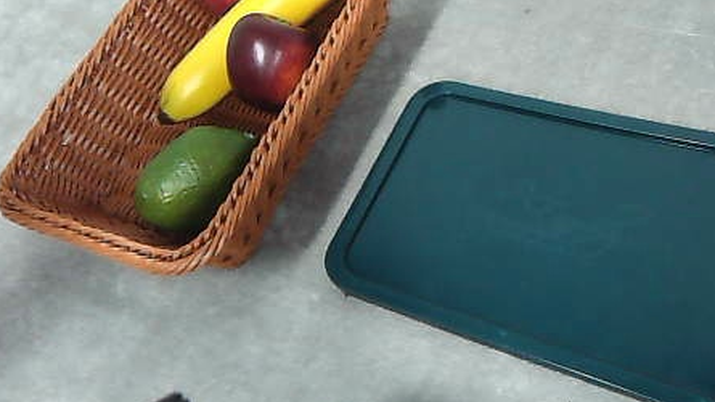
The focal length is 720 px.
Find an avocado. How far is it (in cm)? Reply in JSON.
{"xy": [190, 176], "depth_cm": 44.3}
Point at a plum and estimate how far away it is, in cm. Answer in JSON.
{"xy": [269, 57], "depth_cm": 46.4}
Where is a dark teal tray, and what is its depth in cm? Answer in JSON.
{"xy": [580, 245], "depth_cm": 41.5}
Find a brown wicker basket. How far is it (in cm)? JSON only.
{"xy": [66, 171], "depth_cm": 50.6}
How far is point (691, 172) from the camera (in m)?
0.417
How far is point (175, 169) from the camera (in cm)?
44.4
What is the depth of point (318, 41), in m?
0.488
